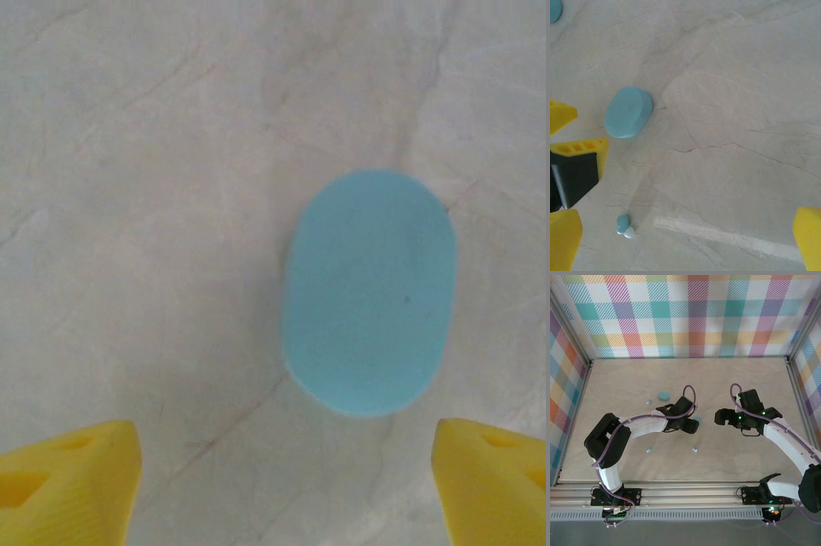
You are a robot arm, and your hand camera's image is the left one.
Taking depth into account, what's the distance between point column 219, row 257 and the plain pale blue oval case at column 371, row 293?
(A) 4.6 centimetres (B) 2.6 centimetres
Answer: (A)
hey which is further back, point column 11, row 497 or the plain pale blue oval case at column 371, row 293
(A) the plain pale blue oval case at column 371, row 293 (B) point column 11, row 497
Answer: (A)
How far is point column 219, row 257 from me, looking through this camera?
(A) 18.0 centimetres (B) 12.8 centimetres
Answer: (B)
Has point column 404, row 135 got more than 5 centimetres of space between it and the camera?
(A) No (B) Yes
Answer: (B)
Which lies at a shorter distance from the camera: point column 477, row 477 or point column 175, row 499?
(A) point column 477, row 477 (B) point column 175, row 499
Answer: (A)
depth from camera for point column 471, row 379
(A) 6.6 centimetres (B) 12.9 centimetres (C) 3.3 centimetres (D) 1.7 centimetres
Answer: (B)
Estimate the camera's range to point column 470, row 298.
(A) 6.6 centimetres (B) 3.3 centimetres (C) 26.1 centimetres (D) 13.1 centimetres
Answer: (D)
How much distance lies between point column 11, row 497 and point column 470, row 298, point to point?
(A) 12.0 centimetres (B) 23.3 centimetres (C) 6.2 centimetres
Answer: (A)
